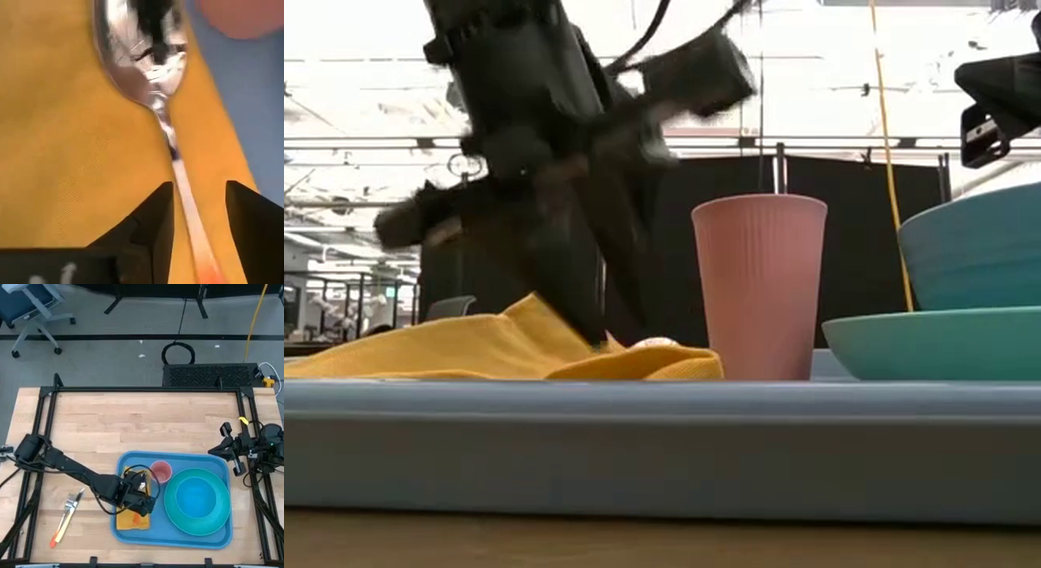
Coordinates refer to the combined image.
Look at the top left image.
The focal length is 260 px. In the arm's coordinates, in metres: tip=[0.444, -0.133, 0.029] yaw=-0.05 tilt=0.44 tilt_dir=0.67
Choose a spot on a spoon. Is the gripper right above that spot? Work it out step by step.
Spoon: at (144, 47)
Where the gripper would land: (181, 181)
Offset right in the image ≈ -0.018 m
Offset up in the image ≈ 0.063 m
Image right, in the arm's axes = (cos(yaw), sin(yaw)) = (cos(-0.05), sin(-0.05)) = (0.999, -0.050)
Image up, in the arm's axes = (-sin(yaw), cos(yaw)) = (0.050, 0.999)
Move = offset right * image right + offset up * image up = -0.018 * (0.999, -0.050) + 0.063 * (0.050, 0.999) = (-0.015, 0.064) m
Target = tip + move = (0.444, -0.133) + (-0.015, 0.064) = (0.429, -0.069) m
Distance to move = sqrt((-0.015)^2 + 0.064^2) = 0.066 m
Lined up (within 0.02 m)? 0.066 >= 0.02, so no
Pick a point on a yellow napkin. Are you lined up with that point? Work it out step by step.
Yellow napkin: at (22, 118)
Where the gripper would land: (181, 181)
Offset right in the image ≈ -0.071 m
Offset up in the image ≈ 0.031 m
Image right, in the arm's axes = (cos(yaw), sin(yaw)) = (cos(-0.05), sin(-0.05)) = (0.999, -0.050)
Image up, in the arm's axes = (-sin(yaw), cos(yaw)) = (0.050, 0.999)
Move = offset right * image right + offset up * image up = -0.071 * (0.999, -0.050) + 0.031 * (0.050, 0.999) = (-0.069, 0.035) m
Target = tip + move = (0.444, -0.133) + (-0.069, 0.035) = (0.375, -0.098) m
Distance to move = sqrt((-0.069)^2 + 0.035^2) = 0.077 m
Lined up (within 0.02 m)? 0.077 >= 0.02, so no
